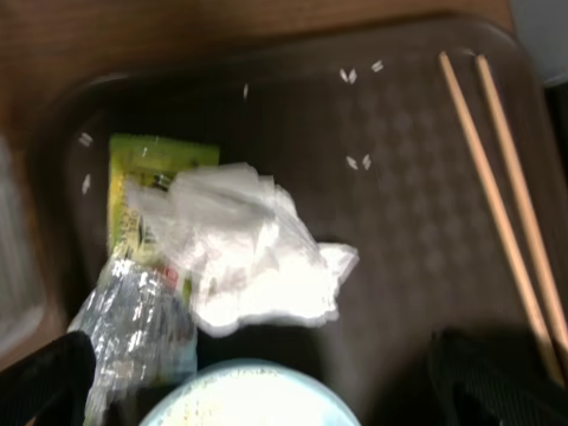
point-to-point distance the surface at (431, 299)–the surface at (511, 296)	5.4 centimeters.
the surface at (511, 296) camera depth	24.6 centimeters.
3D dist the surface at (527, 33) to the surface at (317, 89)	14.5 centimeters.
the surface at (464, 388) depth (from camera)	8.3 centimeters.
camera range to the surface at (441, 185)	24.1 centimeters.
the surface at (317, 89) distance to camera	23.0 centimeters.
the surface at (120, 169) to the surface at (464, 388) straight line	17.6 centimeters.
